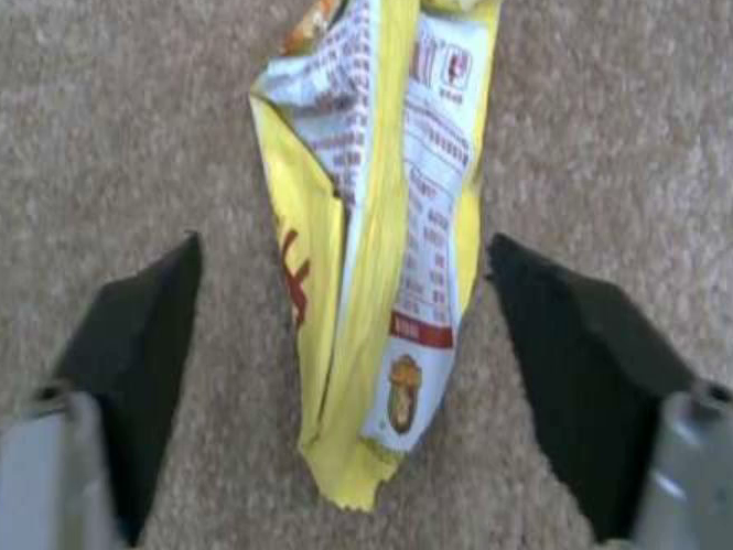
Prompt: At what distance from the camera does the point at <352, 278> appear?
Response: 12.2 centimeters

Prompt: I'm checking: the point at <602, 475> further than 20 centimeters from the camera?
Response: Nope

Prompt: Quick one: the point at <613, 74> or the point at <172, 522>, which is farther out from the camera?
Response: The point at <613, 74>

